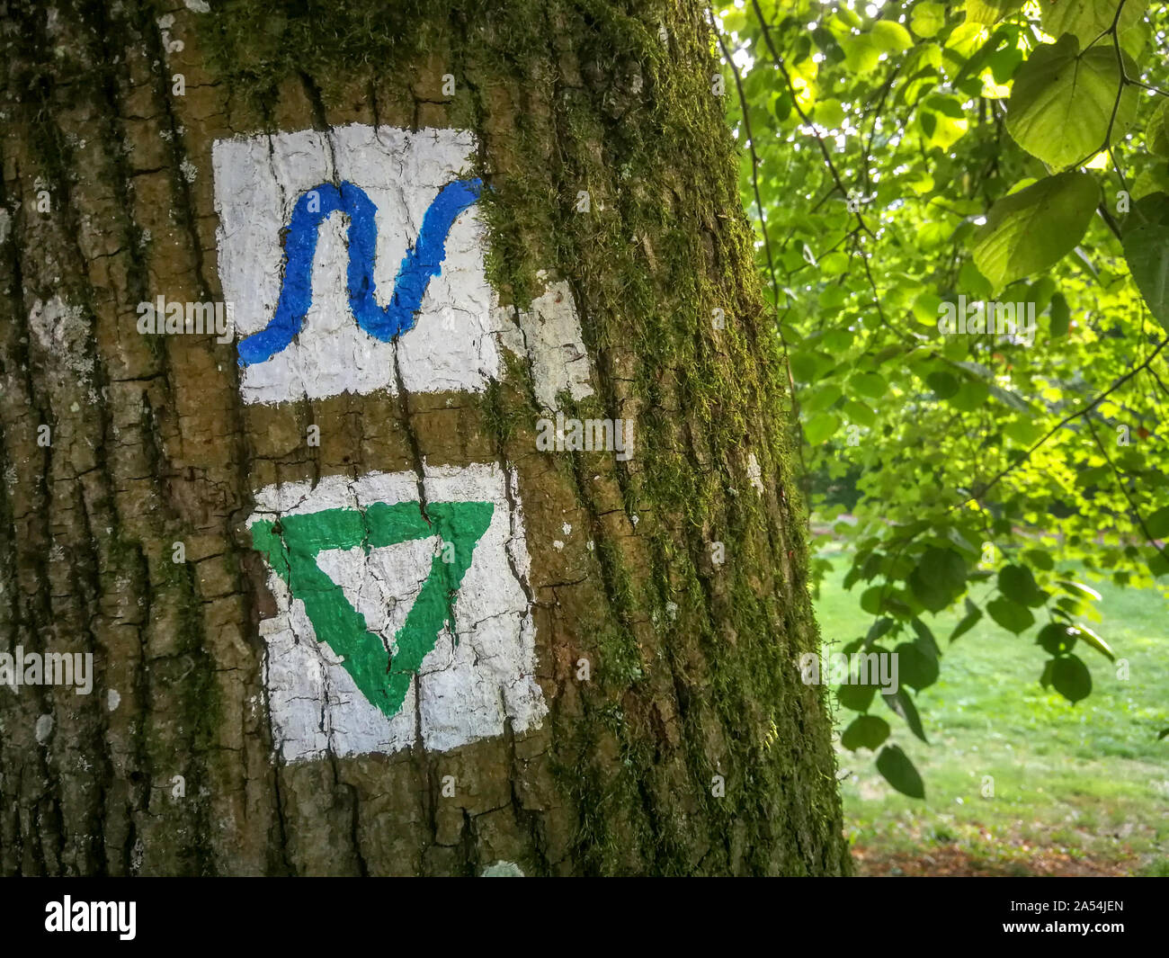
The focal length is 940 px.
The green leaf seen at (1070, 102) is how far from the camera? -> approx. 20.9 inches
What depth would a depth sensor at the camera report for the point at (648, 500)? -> approx. 24.6 inches
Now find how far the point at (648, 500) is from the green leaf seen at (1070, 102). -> approx. 13.3 inches
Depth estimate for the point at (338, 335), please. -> approx. 23.0 inches
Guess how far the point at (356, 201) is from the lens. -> approx. 23.2 inches
